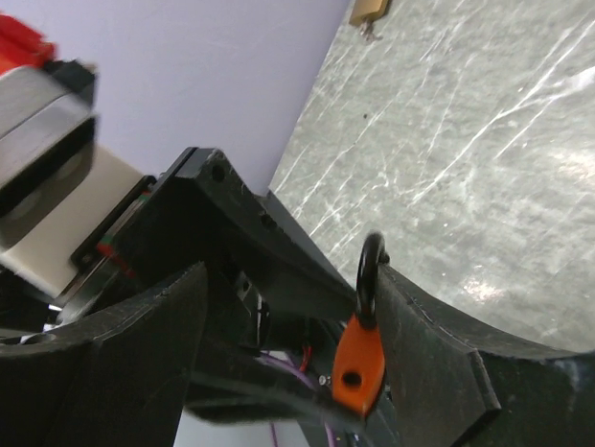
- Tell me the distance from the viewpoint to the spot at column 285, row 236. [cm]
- Roughly 17.8 cm
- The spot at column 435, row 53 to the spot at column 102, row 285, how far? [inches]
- Roughly 15.5 in
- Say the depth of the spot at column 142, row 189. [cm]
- Roughly 15.9 cm
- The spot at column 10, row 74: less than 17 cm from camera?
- Yep
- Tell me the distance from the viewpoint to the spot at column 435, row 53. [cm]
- Roughly 39.2 cm
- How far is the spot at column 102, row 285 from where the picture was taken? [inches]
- Roughly 4.9 in
